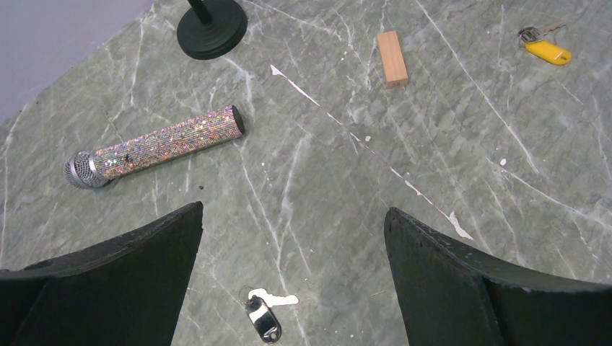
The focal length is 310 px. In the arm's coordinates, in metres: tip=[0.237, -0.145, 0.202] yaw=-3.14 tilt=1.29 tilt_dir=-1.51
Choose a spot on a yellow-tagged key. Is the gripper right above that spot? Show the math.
Yellow-tagged key: pixel (540, 48)
Where the gripper would land: (336, 262)
Offset right in the image ≈ 0.243 m
Offset up in the image ≈ 0.232 m
Image right, in the arm's axes = (cos(yaw), sin(yaw)) = (cos(-3.14), sin(-3.14)) = (-1.000, -0.002)
Image up, in the arm's axes = (-sin(yaw), cos(yaw)) = (0.002, -1.000)
Move = offset right × image right + offset up × image up = 0.243 × (-1.000, -0.002) + 0.232 × (0.002, -1.000) = (-0.243, -0.232) m
Goal = tip + move = (0.237, -0.145) + (-0.243, -0.232) = (-0.006, -0.377) m
Distance to move = √((-0.243)² + (-0.232)²) = 0.336 m
Lined up (within 0.02 m)? 0.336 ≥ 0.02, so no
